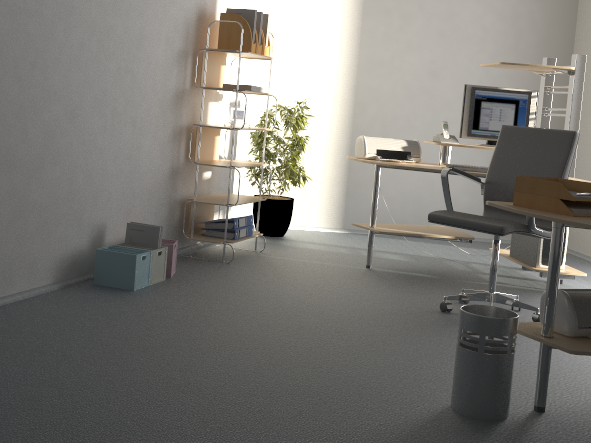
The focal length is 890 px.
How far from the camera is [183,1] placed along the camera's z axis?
5.60 meters

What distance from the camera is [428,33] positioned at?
7.67 m

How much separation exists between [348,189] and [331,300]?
2.91m

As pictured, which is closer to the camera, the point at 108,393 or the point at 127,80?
the point at 108,393

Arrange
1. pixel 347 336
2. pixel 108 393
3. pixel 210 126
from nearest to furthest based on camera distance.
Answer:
pixel 108 393 < pixel 347 336 < pixel 210 126

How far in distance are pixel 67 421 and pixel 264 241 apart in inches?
162

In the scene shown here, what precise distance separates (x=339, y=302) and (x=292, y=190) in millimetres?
2873

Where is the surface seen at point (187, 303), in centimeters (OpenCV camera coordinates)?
(-55, 42, 456)

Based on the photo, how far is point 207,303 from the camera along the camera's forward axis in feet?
15.1

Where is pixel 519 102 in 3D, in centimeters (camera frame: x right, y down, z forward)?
(156, -83, 617)

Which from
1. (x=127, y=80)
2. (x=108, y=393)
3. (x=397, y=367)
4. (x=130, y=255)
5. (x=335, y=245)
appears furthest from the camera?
(x=335, y=245)

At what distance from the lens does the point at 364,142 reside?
609cm

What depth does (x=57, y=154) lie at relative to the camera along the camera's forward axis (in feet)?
14.7

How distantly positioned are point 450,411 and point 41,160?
235 centimetres

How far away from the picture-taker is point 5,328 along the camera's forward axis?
3794 millimetres

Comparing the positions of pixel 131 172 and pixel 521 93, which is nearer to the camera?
pixel 131 172

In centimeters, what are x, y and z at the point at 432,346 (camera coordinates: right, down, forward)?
(63, 57, 415)

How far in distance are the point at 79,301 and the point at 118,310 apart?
243 mm

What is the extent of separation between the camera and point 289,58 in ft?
24.7

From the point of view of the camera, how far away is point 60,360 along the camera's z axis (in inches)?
135

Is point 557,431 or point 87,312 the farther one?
point 87,312

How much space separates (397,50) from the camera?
7.65 meters

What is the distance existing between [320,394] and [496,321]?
0.69 m
